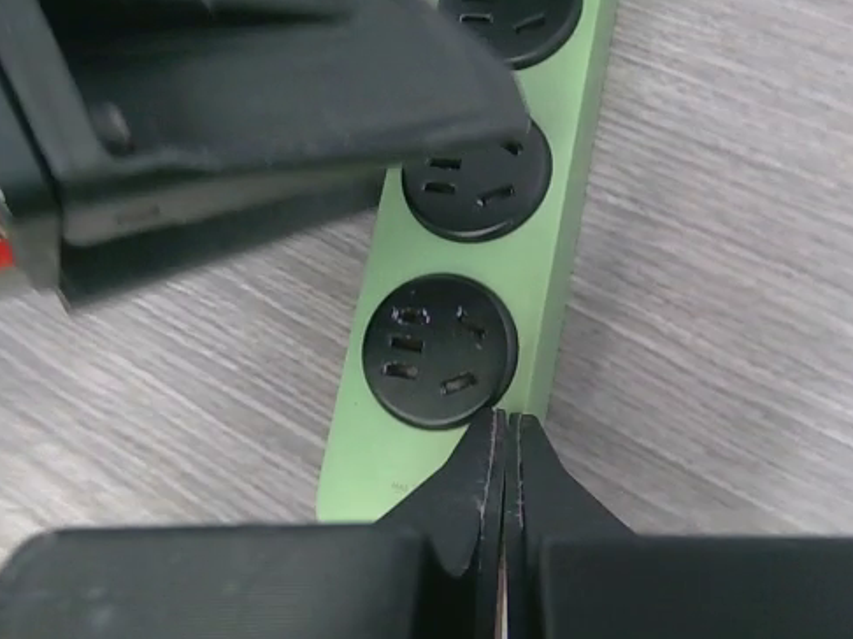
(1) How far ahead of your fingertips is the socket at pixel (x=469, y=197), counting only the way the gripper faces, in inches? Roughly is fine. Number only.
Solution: 2
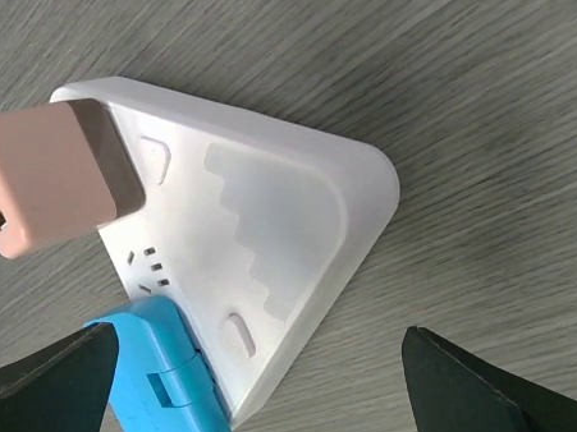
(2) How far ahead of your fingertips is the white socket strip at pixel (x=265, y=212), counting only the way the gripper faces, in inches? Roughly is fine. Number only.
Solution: 1
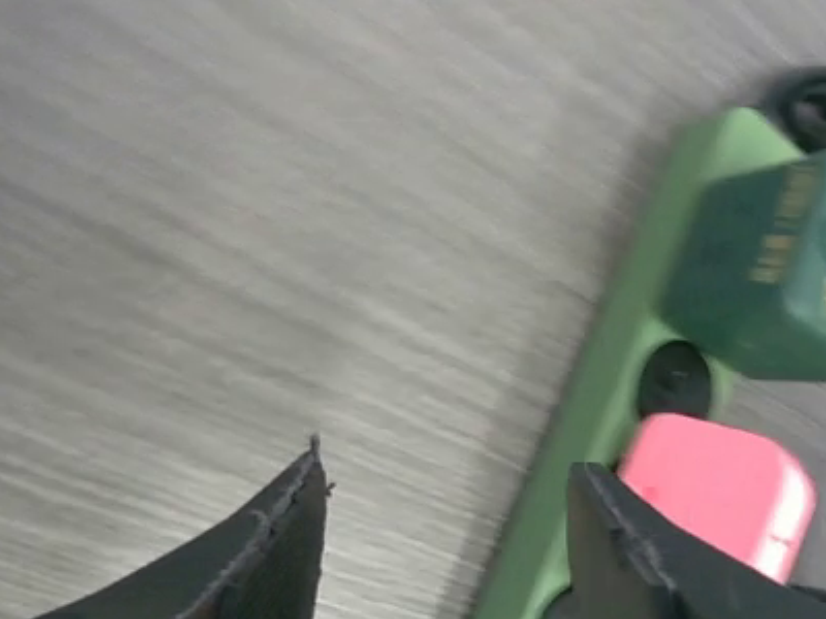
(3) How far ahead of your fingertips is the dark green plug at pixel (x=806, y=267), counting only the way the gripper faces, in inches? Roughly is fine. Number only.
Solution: 3
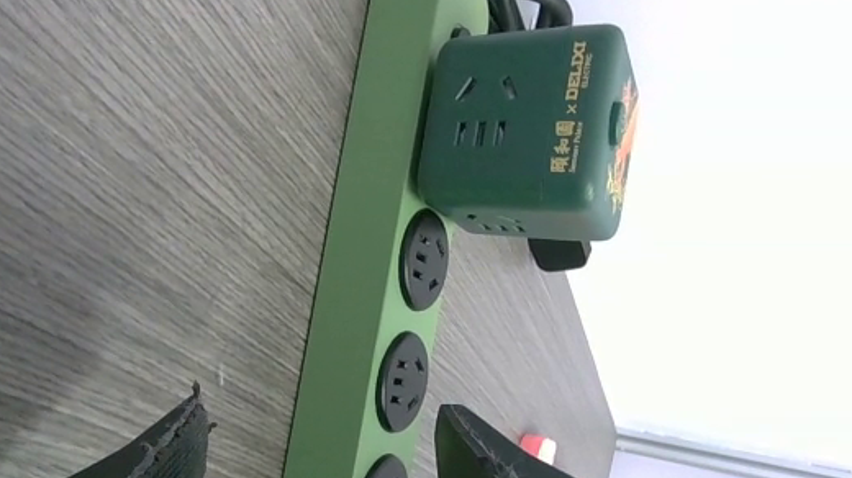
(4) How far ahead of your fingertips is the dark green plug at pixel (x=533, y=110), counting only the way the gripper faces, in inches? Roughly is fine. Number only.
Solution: 4
